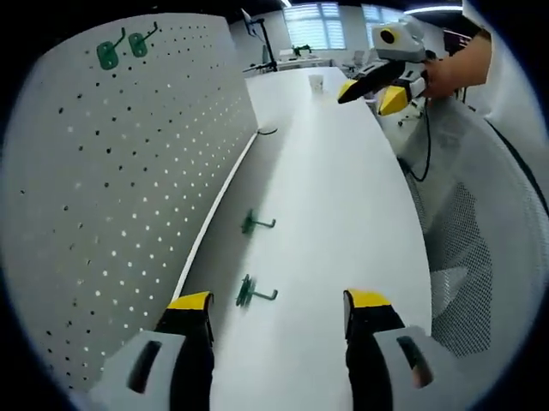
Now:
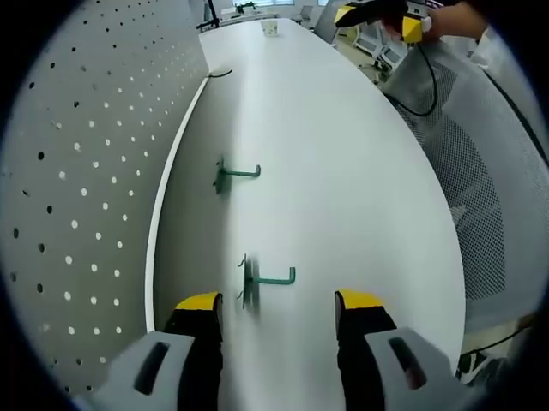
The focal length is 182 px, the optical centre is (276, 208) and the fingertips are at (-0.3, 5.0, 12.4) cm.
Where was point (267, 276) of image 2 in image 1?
[258, 291]
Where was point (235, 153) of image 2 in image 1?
[262, 208]
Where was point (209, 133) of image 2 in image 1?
[247, 189]
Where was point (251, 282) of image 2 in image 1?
[247, 293]
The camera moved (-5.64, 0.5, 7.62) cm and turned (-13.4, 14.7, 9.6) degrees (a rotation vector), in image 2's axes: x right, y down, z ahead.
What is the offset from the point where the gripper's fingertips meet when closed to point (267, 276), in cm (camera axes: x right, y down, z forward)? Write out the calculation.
In image 1: (258, 291)
Lens distortion: small
With the camera's turn undone = (258, 291) rotated by (13.4, -14.7, -9.6) degrees = (223, 252)
Shift in x = 223 - 267 = -44 px
Pixels from centre = 223 - 276 = -53 px
Depth = (focal length × move right - pixels from centre × move ahead) / shift = (182 × (-5.64) - (-53) × 7.62) / (-44) = (-1026.48 - (-403.86)) / (-44) = -622.62 / (-44) = 14.2 cm
Right of the camera ≈ -0.8 cm
Down from the camera ≈ 5.5 cm
From the fingertips = (right, down, depth) - fingertips = (-0.8, 5.5, 14.2) - (-0.3, 5.0, 12.4) = (-0.5, 0.5, 1.8) cm
Between the fingers? no
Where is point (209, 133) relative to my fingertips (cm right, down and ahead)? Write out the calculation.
In image 1: (247, 189)
Lens distortion: too large to triangulate
Depth ≈ 22.5 cm
Right of the camera ≈ -9.4 cm
Down from the camera ≈ -10.6 cm
From the fingertips = (right, down, depth) - fingertips = (-9.4, -10.6, 22.5) - (-0.3, 5.0, 12.4) = (-9.1, -15.6, 10.1) cm
Between the fingers? no
